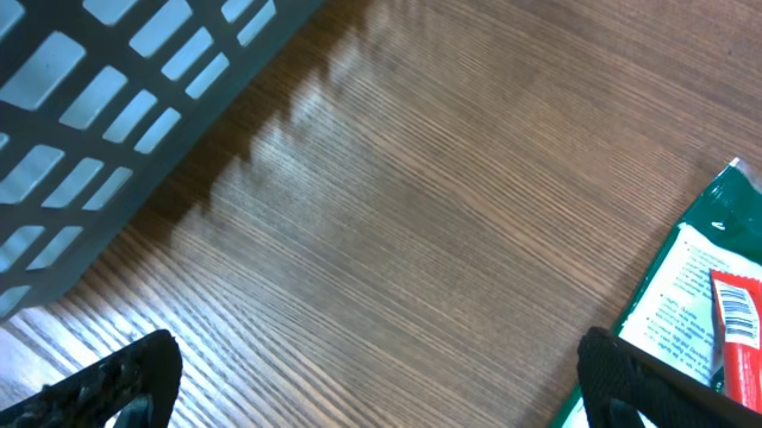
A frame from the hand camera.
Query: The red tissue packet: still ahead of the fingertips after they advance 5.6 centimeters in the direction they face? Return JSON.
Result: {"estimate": true}
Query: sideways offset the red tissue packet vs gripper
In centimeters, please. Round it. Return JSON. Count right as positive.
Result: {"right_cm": 19}
